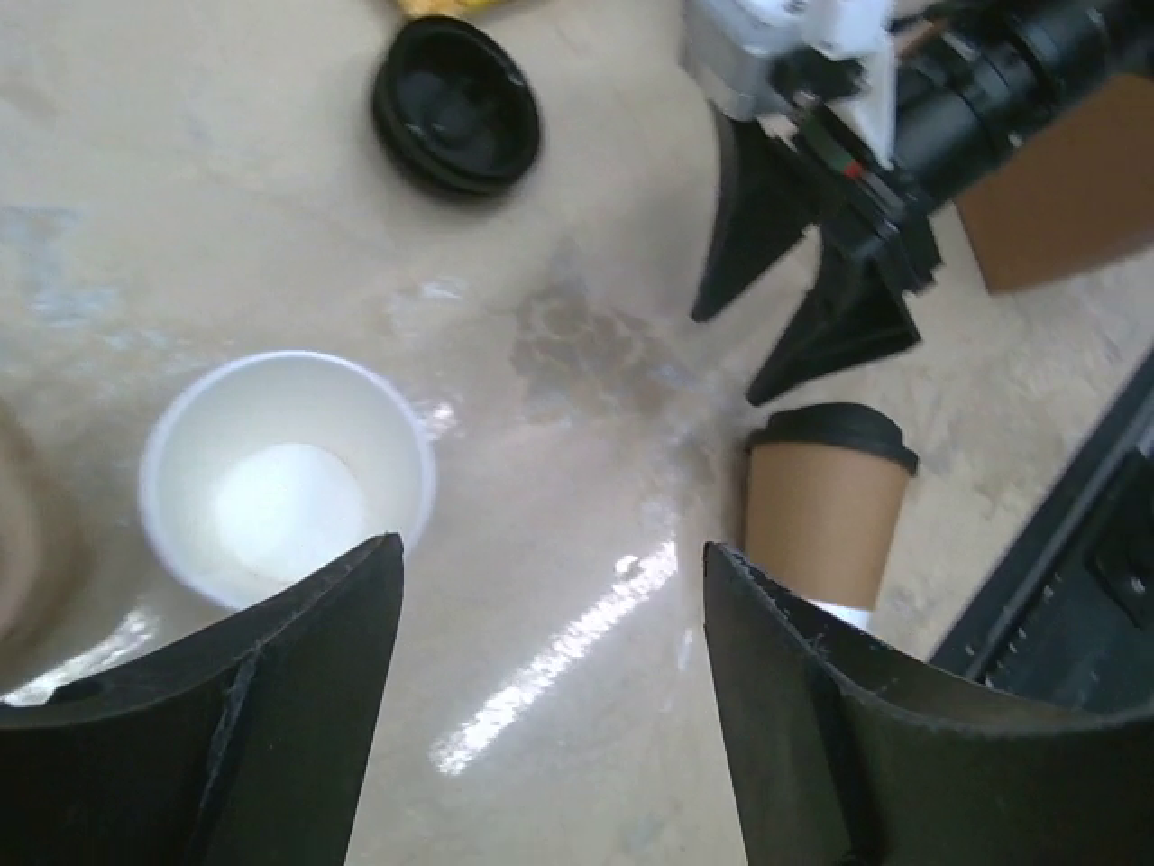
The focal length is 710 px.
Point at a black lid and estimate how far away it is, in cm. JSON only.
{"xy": [455, 107], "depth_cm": 36.4}
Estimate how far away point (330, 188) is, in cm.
35.0
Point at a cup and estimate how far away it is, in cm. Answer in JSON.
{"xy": [291, 455], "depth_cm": 31.3}
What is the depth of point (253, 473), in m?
0.305
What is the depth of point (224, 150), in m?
0.333
